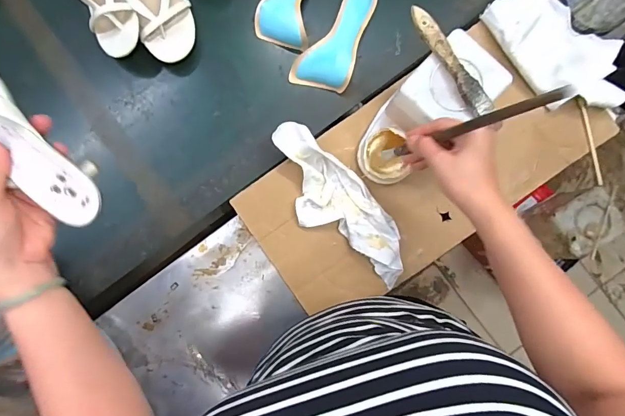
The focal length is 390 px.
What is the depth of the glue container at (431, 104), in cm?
52.5
